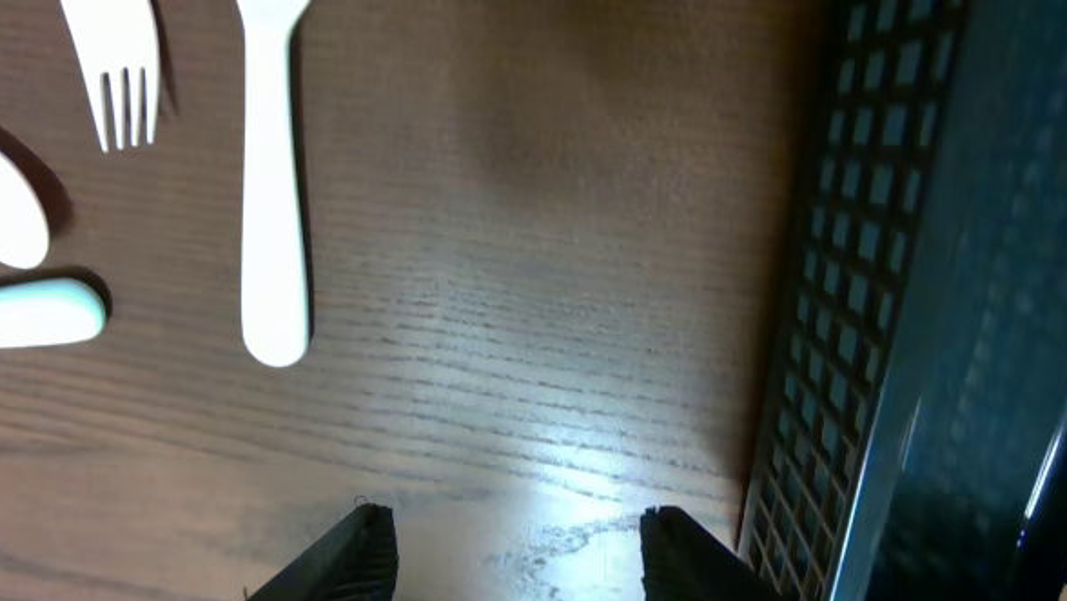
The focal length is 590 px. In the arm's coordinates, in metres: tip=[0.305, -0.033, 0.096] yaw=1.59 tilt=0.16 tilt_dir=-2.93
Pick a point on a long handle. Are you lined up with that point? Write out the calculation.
Long handle: pixel (274, 287)
Going straight down, the gripper lands at: (518, 334)
Error right in the picture ≈ -0.080 m
Error up in the picture ≈ 0.017 m
Picture right, in the arm's axes = (cos(yaw), sin(yaw)) = (cos(1.59), sin(1.59)) = (-0.019, 1.000)
Picture up, in the arm's axes = (-sin(yaw), cos(yaw)) = (-1.000, -0.019)
Move = error right × picture right + error up × picture up = -0.080 × (-0.019, 1.000) + 0.017 × (-1.000, -0.019) = (-0.015, -0.080) m
Target = tip + move = (0.305, -0.033) + (-0.015, -0.080) = (0.290, -0.113) m
Distance to move = √((-0.015)² + (-0.080)²) = 0.081 m
Lined up (within 0.02 m)? 0.081 ≥ 0.02, so no
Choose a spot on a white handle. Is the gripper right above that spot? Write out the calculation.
White handle: pixel (48, 311)
Going straight down, the gripper lands at: (518, 334)
Error right in the picture ≈ -0.159 m
Error up in the picture ≈ 0.007 m
Picture right, in the arm's axes = (cos(yaw), sin(yaw)) = (cos(1.59), sin(1.59)) = (-0.019, 1.000)
Picture up, in the arm's axes = (-sin(yaw), cos(yaw)) = (-1.000, -0.019)
Move = error right × picture right + error up × picture up = -0.159 × (-0.019, 1.000) + 0.007 × (-1.000, -0.019) = (-0.004, -0.159) m
Target = tip + move = (0.305, -0.033) + (-0.004, -0.159) = (0.301, -0.192) m
Distance to move = √((-0.004)² + (-0.159)²) = 0.159 m
Lined up (within 0.02 m)? 0.159 ≥ 0.02, so no
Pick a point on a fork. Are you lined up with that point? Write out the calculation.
Fork: pixel (126, 42)
Going straight down, the gripper lands at: (518, 334)
Error right in the picture ≈ -0.116 m
Error up in the picture ≈ 0.090 m
Picture right, in the arm's axes = (cos(yaw), sin(yaw)) = (cos(1.59), sin(1.59)) = (-0.019, 1.000)
Picture up, in the arm's axes = (-sin(yaw), cos(yaw)) = (-1.000, -0.019)
Move = error right × picture right + error up × picture up = -0.116 × (-0.019, 1.000) + 0.090 × (-1.000, -0.019) = (-0.088, -0.118) m
Target = tip + move = (0.305, -0.033) + (-0.088, -0.118) = (0.217, -0.151) m
Distance to move = √((-0.088)² + (-0.118)²) = 0.147 m
Lined up (within 0.02 m)? 0.147 ≥ 0.02, so no
